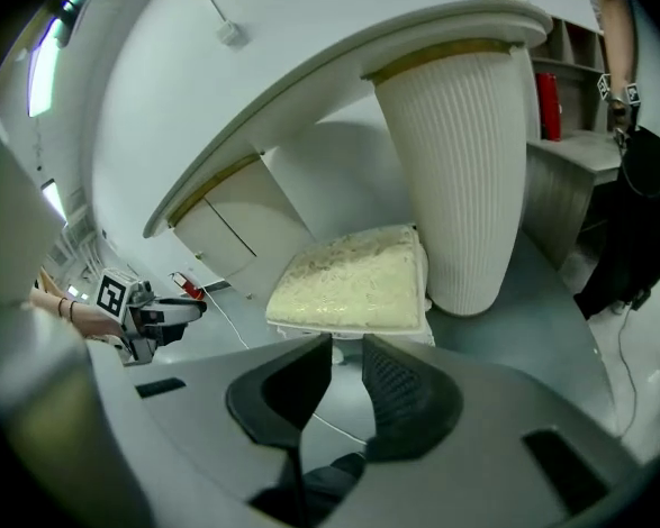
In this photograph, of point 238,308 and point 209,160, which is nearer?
point 209,160

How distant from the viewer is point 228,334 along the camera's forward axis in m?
1.104

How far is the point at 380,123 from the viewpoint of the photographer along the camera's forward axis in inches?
21.64

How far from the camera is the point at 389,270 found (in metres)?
0.300

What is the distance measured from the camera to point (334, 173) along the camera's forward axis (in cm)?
77.3

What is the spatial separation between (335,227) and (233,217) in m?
0.650

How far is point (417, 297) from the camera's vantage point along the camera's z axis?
0.823ft

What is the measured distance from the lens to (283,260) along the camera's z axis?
57.0 cm

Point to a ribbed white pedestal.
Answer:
(463, 173)

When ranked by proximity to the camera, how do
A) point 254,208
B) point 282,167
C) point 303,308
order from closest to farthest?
1. point 303,308
2. point 254,208
3. point 282,167

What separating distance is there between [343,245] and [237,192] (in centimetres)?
32.8

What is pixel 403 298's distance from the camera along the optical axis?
255mm

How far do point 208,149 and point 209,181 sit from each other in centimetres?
19.1

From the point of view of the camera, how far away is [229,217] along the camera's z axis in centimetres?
42.2

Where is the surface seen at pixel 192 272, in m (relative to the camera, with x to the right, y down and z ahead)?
(-1.491, 0.108, 1.586)

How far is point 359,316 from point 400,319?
67 millimetres

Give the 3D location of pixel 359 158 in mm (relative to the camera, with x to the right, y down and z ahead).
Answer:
(131, -485, 692)

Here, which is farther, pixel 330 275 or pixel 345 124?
pixel 345 124
